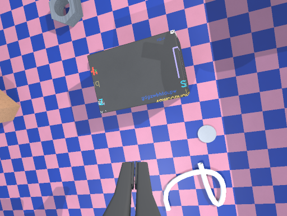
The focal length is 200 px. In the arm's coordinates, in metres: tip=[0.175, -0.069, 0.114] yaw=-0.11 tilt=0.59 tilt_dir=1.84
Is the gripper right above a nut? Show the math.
Nut: at (71, 16)
Spot straight below the gripper: (167, 121)
Gap right in the image ≈ -0.129 m
Gap up in the image ≈ 0.145 m
Image right, in the arm's axes = (cos(yaw), sin(yaw)) = (cos(-0.11), sin(-0.11)) = (0.994, -0.110)
Image up, in the arm's axes = (-sin(yaw), cos(yaw)) = (0.110, 0.994)
Move = gap right × image right + gap up × image up = -0.129 × (0.994, -0.110) + 0.145 × (0.110, 0.994) = (-0.112, 0.158) m
Goal = tip + move = (0.175, -0.069) + (-0.112, 0.158) = (0.063, 0.089) m
Distance to move = √((-0.112)² + 0.158²) = 0.194 m
Lined up (within 0.02 m)? 0.194 ≥ 0.02, so no
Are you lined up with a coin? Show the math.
Coin: at (207, 134)
Spot straight below the gripper: (167, 121)
Gap right in the image ≈ 0.052 m
Gap up in the image ≈ -0.014 m
Image right, in the arm's axes = (cos(yaw), sin(yaw)) = (cos(-0.11), sin(-0.11)) = (0.994, -0.110)
Image up, in the arm's axes = (-sin(yaw), cos(yaw)) = (0.110, 0.994)
Move = gap right × image right + gap up × image up = 0.052 × (0.994, -0.110) + (-0.014) × (0.110, 0.994) = (0.050, -0.020) m
Goal = tip + move = (0.175, -0.069) + (0.050, -0.020) = (0.225, -0.089) m
Distance to move = √(0.050² + (-0.020)²) = 0.054 m
Lined up (within 0.02 m)? 0.054 ≥ 0.02, so no
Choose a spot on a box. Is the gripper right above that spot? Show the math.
Box: at (139, 73)
Spot straight below the gripper: (167, 121)
Gap right in the image ≈ -0.019 m
Gap up in the image ≈ 0.063 m
Image right, in the arm's axes = (cos(yaw), sin(yaw)) = (cos(-0.11), sin(-0.11)) = (0.994, -0.110)
Image up, in the arm's axes = (-sin(yaw), cos(yaw)) = (0.110, 0.994)
Move = gap right × image right + gap up × image up = -0.019 × (0.994, -0.110) + 0.063 × (0.110, 0.994) = (-0.012, 0.065) m
Goal = tip + move = (0.175, -0.069) + (-0.012, 0.065) = (0.163, -0.004) m
Distance to move = √((-0.012)² + 0.065²) = 0.066 m
Lined up (within 0.02 m)? 0.066 ≥ 0.02, so no
